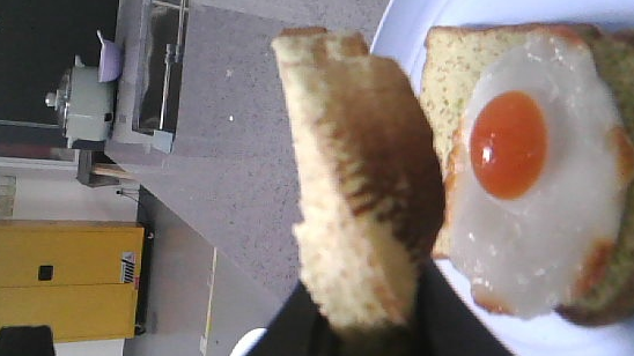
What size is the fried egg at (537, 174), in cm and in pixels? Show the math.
Actual span: about 10.0 cm
Edge pixels: (510, 313), (566, 34)
Apparent span = sqrt((566 - 510)^2 + (313 - 34)^2) = 285 px
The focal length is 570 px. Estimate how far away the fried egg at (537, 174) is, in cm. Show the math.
Depth = focal length * actual span / apparent span = 570 * 10.0 / 285 = 20.0 cm
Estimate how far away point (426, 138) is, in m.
0.090
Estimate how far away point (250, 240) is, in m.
0.539
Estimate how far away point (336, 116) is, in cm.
8.6
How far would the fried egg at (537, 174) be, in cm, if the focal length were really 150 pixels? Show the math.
Depth = focal length * actual span / apparent span = 150 * 10.0 / 285 = 5.3 cm
